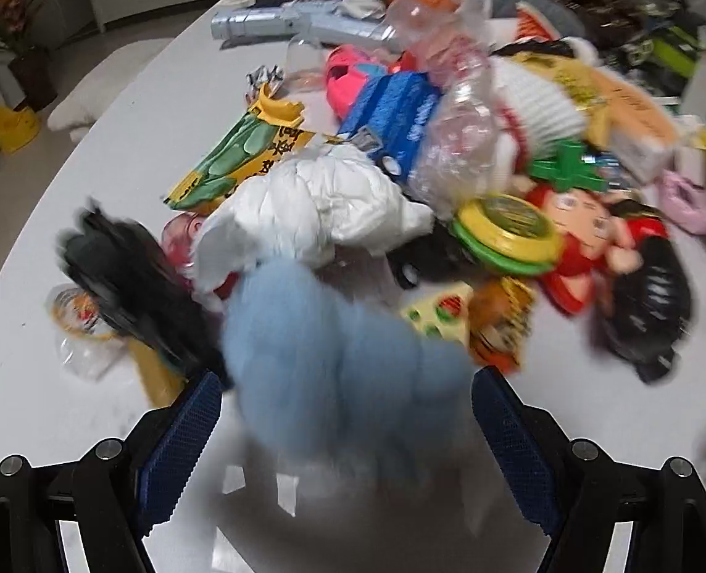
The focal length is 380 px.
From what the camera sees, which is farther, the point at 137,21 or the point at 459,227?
the point at 137,21

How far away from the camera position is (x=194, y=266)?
0.352ft

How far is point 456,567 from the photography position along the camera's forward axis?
0.11 metres

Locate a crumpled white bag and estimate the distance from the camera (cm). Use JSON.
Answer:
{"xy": [321, 203], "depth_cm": 10.9}

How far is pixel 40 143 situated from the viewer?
1.47 metres

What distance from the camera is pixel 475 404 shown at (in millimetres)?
111

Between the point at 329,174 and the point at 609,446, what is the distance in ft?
0.55

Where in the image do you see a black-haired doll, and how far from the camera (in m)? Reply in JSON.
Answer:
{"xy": [622, 259], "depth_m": 0.141}

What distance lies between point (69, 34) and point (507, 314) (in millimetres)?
4493

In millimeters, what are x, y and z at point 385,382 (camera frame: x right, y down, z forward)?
(9, 26, 101)

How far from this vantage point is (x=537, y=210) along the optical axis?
14.7cm

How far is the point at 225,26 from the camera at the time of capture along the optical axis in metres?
0.31

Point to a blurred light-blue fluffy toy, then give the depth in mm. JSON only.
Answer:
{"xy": [340, 364], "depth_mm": 100}

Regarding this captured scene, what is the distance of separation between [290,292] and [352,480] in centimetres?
8.1

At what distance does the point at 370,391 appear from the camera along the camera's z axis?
0.10m

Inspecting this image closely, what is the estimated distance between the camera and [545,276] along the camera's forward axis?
0.535ft

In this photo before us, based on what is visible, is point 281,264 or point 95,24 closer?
point 281,264

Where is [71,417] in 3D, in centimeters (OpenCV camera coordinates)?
(-13.5, 6.4, 13.7)

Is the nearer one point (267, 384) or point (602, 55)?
point (267, 384)

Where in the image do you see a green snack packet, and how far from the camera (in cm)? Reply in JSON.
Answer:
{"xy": [235, 154], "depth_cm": 16.0}

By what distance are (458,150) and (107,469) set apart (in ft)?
0.46
